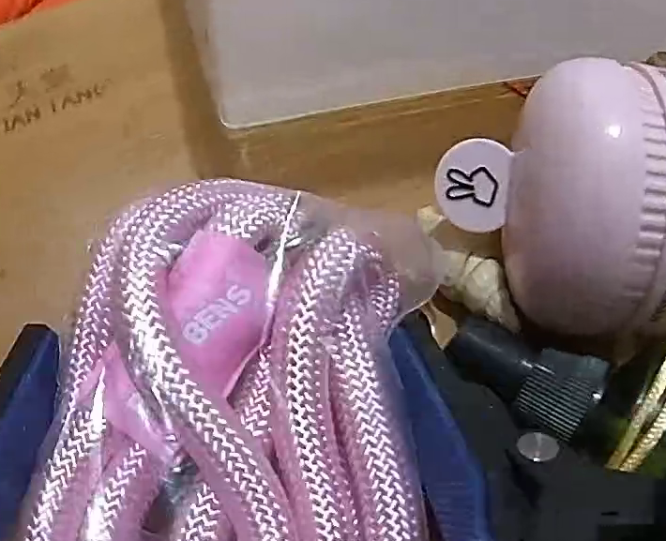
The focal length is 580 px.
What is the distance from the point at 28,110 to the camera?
15.2 cm

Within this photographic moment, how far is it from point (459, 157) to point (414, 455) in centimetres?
6.8

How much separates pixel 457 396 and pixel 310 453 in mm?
24

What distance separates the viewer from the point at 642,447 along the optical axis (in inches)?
3.72

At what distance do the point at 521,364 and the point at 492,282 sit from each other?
0.069ft

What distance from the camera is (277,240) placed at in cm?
10.7

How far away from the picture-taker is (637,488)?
2.85 inches

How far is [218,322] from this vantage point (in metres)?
0.097

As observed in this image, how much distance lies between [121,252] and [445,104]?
11.2 cm

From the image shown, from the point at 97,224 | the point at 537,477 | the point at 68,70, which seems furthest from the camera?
the point at 68,70

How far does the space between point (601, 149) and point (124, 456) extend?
9.7cm

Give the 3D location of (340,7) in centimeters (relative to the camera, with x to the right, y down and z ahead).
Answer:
(0.3, -6.2, 12.7)

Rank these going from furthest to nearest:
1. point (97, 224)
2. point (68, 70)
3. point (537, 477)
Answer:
point (68, 70) > point (97, 224) > point (537, 477)

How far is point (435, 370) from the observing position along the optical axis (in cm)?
9.5

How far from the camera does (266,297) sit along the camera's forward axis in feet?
0.331

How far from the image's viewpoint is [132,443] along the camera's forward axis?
8.7 cm

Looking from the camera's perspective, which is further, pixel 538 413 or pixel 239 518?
pixel 538 413

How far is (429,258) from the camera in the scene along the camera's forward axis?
0.446 feet

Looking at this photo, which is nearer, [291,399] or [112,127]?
[291,399]

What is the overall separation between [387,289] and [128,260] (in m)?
0.049

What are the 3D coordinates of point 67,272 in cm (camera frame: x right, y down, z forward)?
(-6.5, 0.2, 13.2)

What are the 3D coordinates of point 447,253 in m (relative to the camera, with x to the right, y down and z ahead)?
(0.027, -0.003, 0.134)

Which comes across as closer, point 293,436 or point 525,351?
point 293,436
